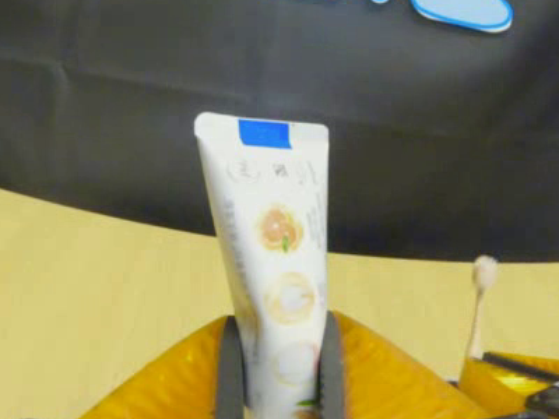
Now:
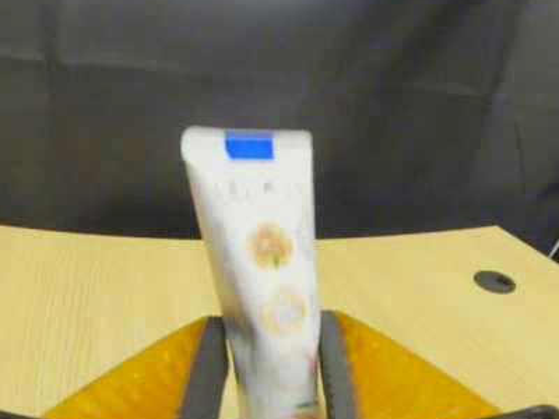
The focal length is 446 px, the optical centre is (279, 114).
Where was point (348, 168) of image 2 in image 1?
[486, 209]
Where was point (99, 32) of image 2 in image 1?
[298, 81]
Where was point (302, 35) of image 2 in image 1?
[464, 94]
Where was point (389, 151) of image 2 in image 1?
[519, 194]
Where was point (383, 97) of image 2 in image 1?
[521, 149]
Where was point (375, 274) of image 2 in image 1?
[494, 296]
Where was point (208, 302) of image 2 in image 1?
[373, 308]
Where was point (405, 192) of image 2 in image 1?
[526, 228]
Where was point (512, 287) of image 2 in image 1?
out of view
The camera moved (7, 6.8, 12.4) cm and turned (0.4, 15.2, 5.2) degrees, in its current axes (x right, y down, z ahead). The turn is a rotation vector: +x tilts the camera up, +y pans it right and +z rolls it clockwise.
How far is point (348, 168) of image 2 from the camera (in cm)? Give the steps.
Same point in image 1: (486, 209)
Lens distortion: too large to triangulate
Depth: about 61.3 cm
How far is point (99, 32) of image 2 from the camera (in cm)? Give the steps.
Same point in image 1: (298, 81)
Lens distortion: too large to triangulate
Depth: about 50.2 cm
